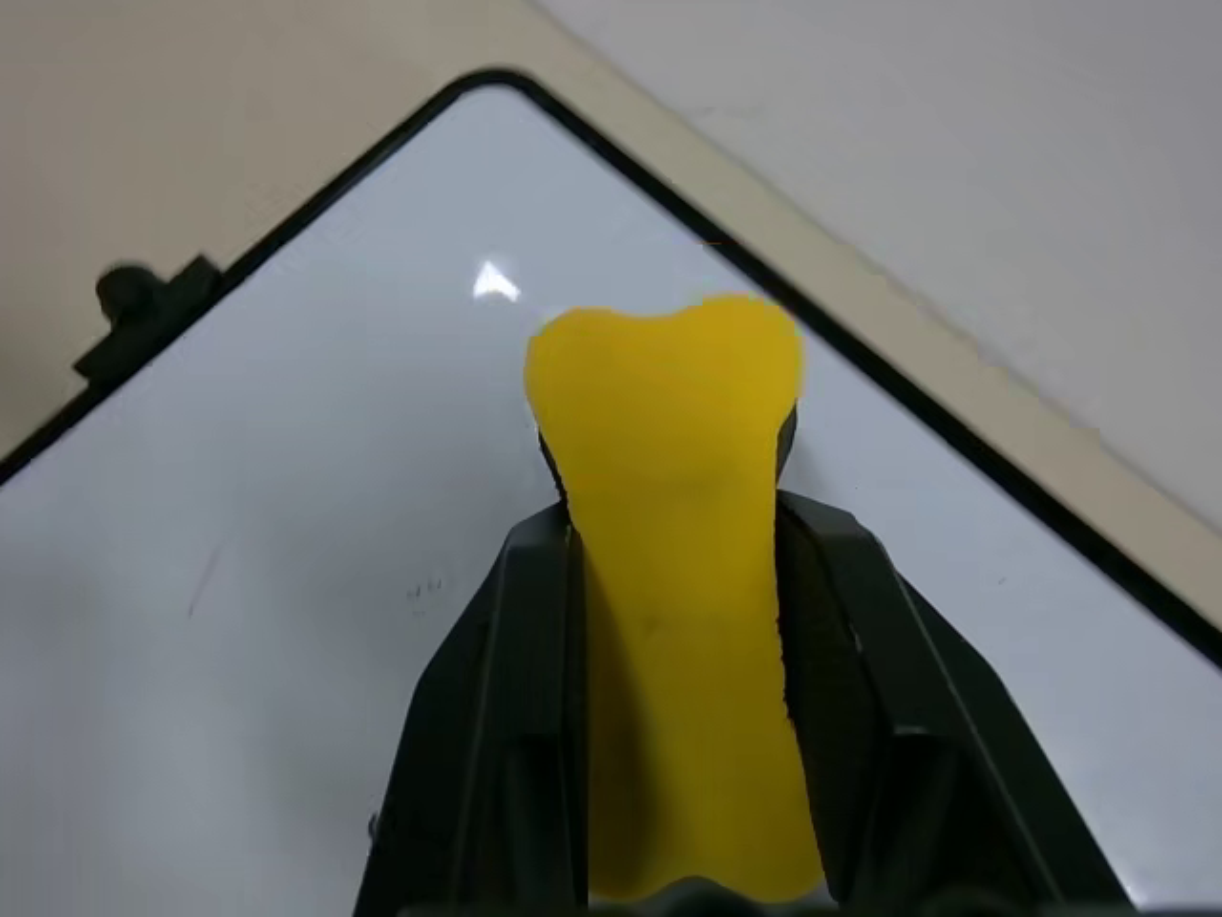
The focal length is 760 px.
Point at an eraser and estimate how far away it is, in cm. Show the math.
Pixel: (673, 575)
Edge pixels: (661, 316), (684, 878)
Size in pixels = √((684 − 661)² + (878 − 316)²) = 562 px
Physical size ≈ 6.3 cm
Distance from the camera = focal length × physical size ÷ size in pixels = 760 × 6.3 ÷ 562 = 8.5 cm
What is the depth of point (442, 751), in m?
0.062
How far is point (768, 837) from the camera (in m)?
0.081
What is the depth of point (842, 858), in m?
0.070
